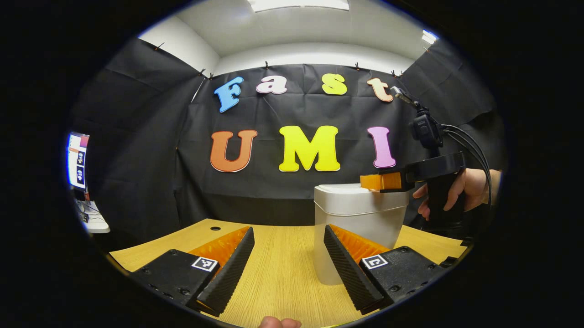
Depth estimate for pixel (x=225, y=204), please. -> 73.8 centimeters
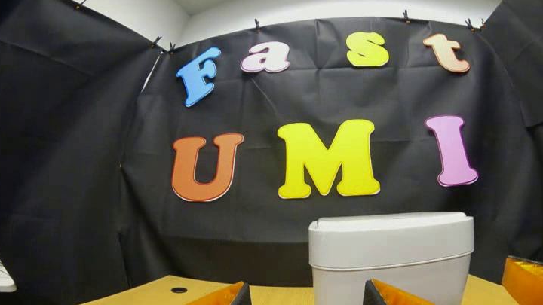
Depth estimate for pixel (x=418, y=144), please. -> 70.9 centimeters
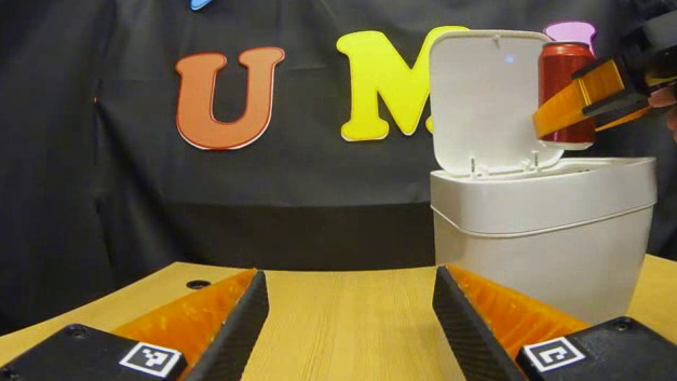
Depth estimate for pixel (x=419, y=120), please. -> 74.2 centimeters
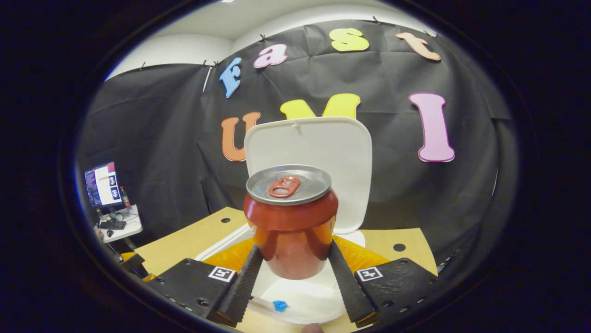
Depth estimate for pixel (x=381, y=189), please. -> 48.5 centimeters
